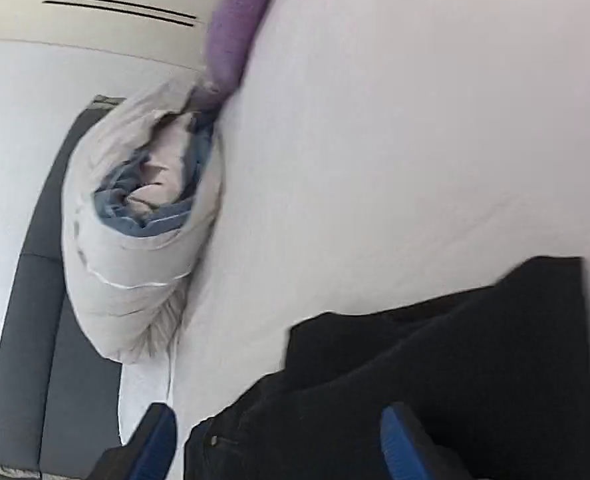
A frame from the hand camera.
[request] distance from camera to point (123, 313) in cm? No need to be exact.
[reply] approx. 85 cm
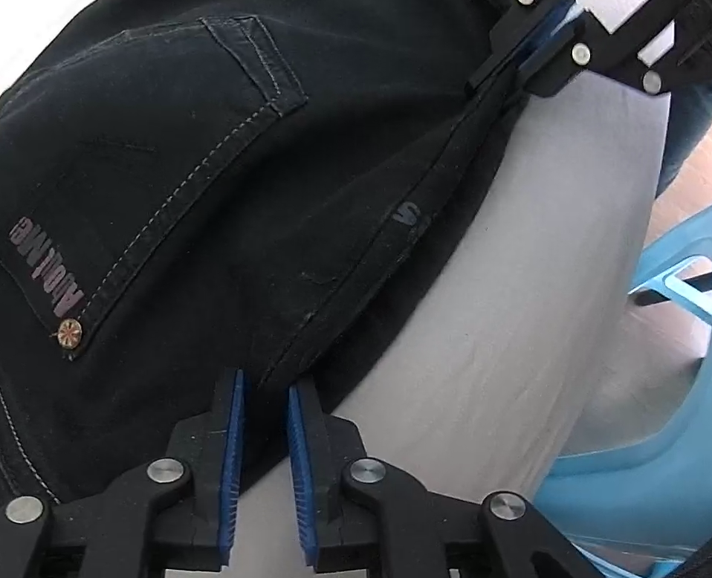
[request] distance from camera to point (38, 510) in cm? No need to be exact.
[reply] approx. 5 cm
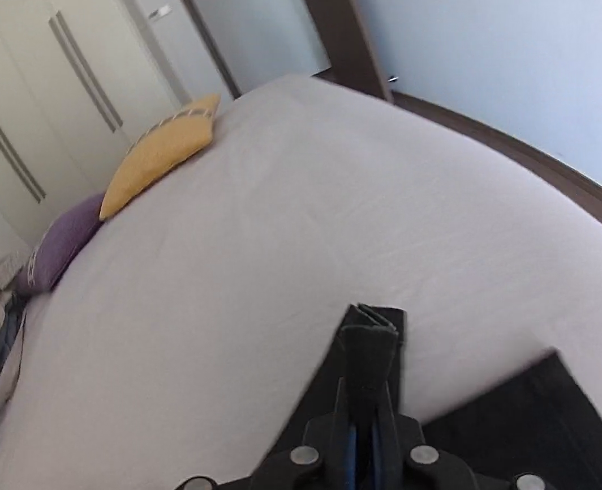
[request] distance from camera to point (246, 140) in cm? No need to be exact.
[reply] approx. 75 cm
